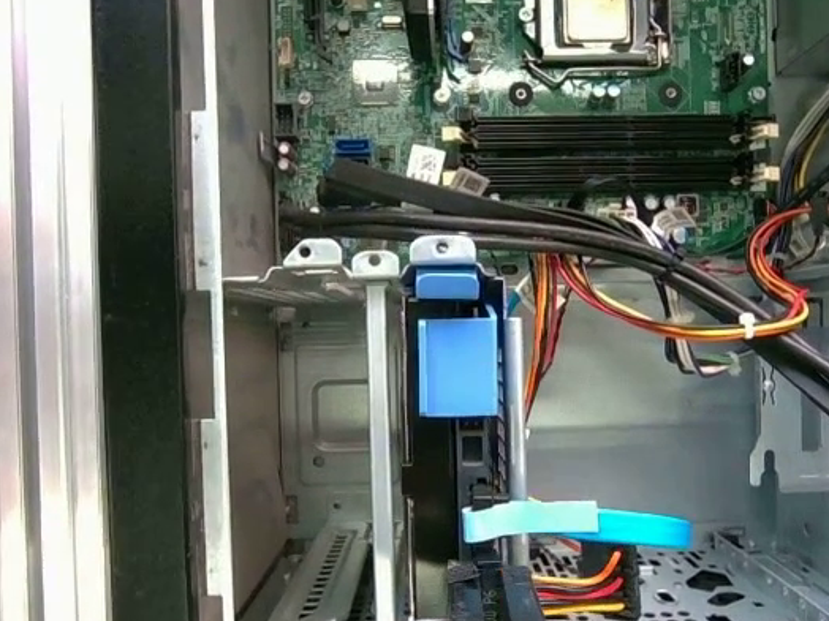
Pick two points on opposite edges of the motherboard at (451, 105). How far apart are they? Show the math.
Real size ≈ 24.1 cm
Edges: (276, 105), (766, 105)
Size in pixels = 766 − 276 = 490 px
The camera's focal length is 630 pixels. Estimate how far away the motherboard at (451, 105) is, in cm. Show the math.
Distance = focal length × real size / size in pixels = 630 × 24.1 / 490 = 31.0 cm
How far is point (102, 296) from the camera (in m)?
0.14
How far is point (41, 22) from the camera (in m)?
0.31
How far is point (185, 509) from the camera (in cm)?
14.8
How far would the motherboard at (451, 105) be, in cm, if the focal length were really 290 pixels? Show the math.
Distance = focal length × real size / size in pixels = 290 × 24.1 / 490 = 14.3 cm
